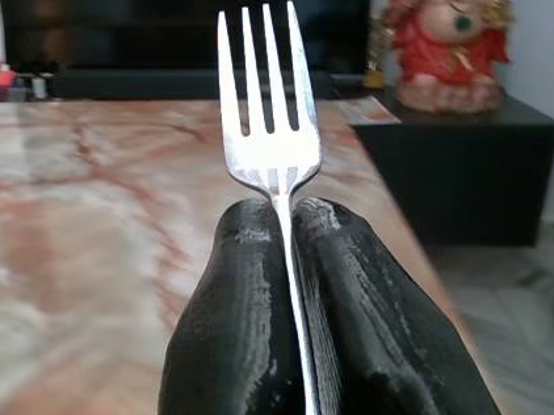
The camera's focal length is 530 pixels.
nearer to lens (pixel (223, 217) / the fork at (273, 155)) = Pixel (223, 217)
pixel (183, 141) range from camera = 66.0 cm
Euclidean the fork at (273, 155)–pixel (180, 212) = 36.1 cm
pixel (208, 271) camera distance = 8.0 cm
